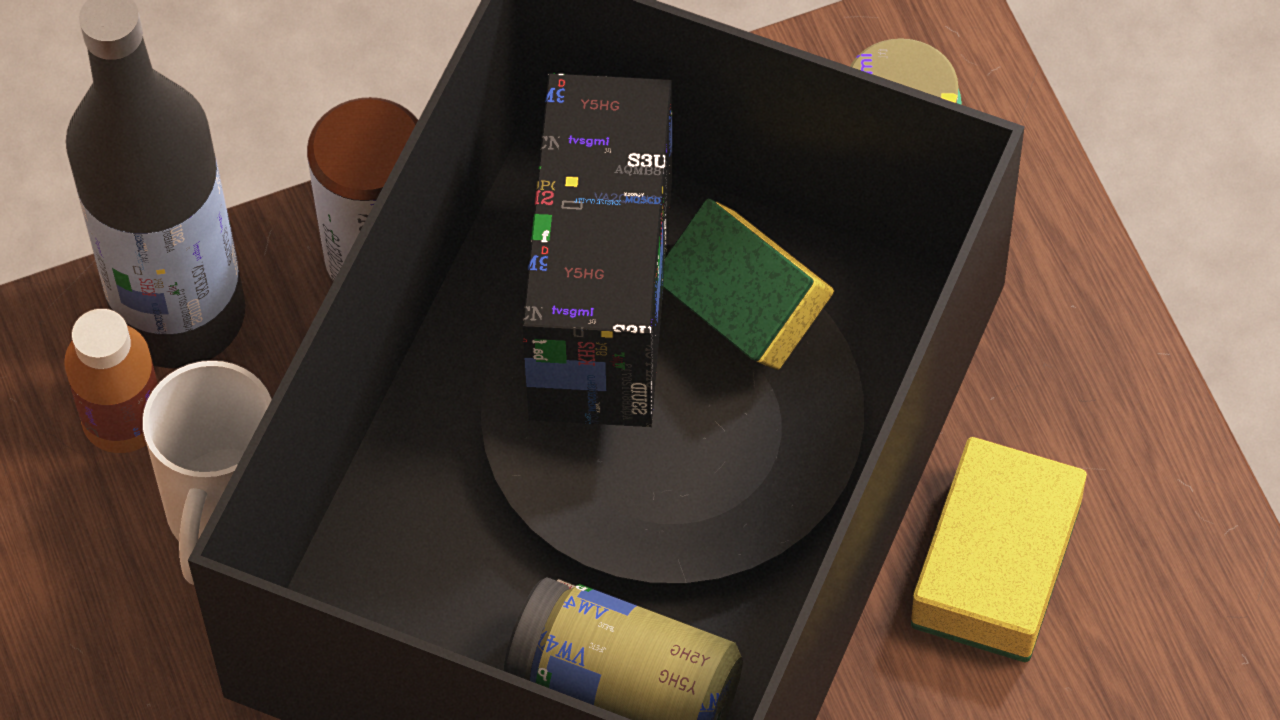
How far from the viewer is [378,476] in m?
2.235

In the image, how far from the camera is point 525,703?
2006mm

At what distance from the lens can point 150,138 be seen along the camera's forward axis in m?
2.090

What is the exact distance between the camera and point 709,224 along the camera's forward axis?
7.340 ft

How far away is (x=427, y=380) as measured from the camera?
7.427 ft

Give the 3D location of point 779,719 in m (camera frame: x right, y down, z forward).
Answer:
(0.070, 0.181, 2.033)

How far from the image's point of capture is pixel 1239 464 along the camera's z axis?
223.3 cm

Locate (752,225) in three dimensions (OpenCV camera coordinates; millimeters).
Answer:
(63, -75, 2257)

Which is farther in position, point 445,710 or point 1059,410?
point 1059,410

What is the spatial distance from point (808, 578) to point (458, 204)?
11.47 inches

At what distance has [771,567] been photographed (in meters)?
2.204

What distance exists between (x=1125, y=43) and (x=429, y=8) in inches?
23.74

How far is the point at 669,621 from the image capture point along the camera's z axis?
6.990 ft

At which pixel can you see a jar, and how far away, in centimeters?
(621,656), 211.1 centimeters

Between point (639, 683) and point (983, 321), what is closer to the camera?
point (639, 683)

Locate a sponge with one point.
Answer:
[743, 284]

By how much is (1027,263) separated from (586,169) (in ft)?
0.936

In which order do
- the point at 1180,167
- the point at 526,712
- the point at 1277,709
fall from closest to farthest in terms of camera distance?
1. the point at 526,712
2. the point at 1277,709
3. the point at 1180,167

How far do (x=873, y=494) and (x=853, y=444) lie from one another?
13.9 centimetres
